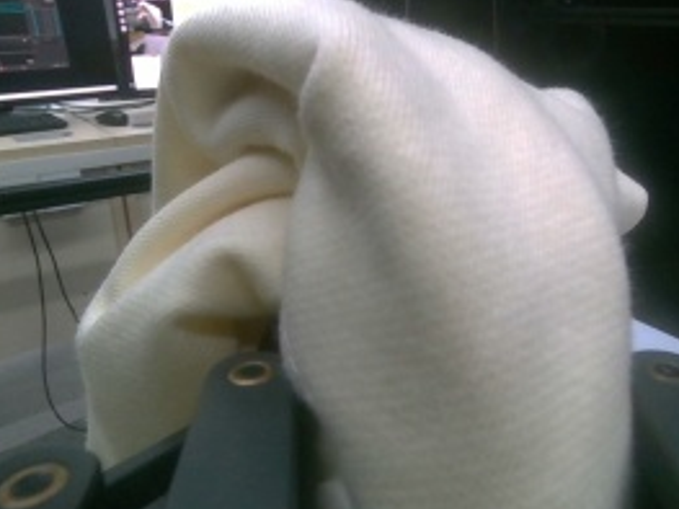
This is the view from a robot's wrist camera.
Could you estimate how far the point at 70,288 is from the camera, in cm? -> It's 143.2 centimetres away.
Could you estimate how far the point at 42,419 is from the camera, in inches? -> The point at 42,419 sits about 59.2 inches away.
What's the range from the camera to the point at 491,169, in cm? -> I'd say 6.6 centimetres.
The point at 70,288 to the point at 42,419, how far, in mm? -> Best guess: 369 millimetres.
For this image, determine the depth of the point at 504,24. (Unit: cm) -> Around 141.5 centimetres.
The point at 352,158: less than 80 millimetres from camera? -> Yep.
